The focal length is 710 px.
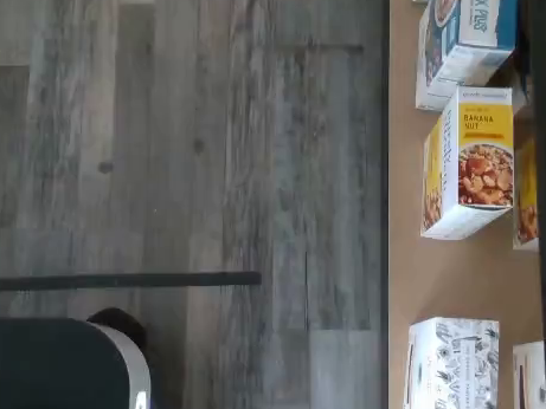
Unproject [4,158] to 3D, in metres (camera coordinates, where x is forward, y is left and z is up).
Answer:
(1.055, 0.391, 0.066)

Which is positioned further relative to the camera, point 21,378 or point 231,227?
point 231,227

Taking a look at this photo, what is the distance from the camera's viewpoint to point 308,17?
1087mm

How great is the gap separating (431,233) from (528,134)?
0.171 meters

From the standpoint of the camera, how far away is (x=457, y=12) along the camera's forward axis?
2.574 ft

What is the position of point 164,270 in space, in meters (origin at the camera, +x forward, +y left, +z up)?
(1.006, 0.154, -0.093)

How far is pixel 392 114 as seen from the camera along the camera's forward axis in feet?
3.194

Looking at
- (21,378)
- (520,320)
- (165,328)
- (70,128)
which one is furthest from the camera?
(70,128)

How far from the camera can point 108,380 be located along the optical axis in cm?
64.8

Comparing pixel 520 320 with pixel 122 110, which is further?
pixel 122 110

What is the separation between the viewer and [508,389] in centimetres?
88.2

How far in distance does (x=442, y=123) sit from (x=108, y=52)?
531 mm

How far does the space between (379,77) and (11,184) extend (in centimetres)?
56.0

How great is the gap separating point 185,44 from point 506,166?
0.545 m

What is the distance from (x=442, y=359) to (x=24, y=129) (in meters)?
0.692

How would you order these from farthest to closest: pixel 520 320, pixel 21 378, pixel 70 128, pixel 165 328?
1. pixel 70 128
2. pixel 165 328
3. pixel 520 320
4. pixel 21 378

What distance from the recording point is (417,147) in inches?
37.82

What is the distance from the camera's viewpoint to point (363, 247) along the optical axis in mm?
1002

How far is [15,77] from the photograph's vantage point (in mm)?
1085

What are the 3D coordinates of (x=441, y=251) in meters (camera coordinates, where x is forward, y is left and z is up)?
(0.927, -0.220, -0.061)

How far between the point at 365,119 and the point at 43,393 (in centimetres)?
60.3

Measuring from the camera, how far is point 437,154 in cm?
84.5
